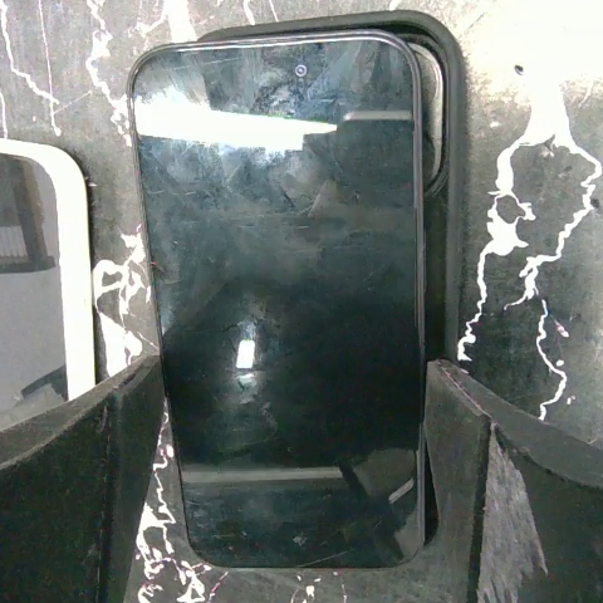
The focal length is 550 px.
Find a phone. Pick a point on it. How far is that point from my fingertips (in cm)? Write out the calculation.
Where the fingertips would meet: pixel (294, 371), depth ≈ 14.9 cm
Phone: pixel (277, 118), depth ≈ 12.8 cm
Ahead = object depth − fingertip depth = 12.8 − 14.9 = -2.1 cm
Right of the fingertips ≈ -0.3 cm
Down from the fingertips ≈ -6.2 cm
Straight-line distance = √(ahead² + right² + down²) = √((-2.1)² + (-0.3)² + (-6.2)²) = 6.6 cm
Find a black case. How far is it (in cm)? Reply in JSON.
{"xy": [442, 251], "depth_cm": 14.6}
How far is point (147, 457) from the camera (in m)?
0.13
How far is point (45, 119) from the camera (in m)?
0.18
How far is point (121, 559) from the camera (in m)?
0.11
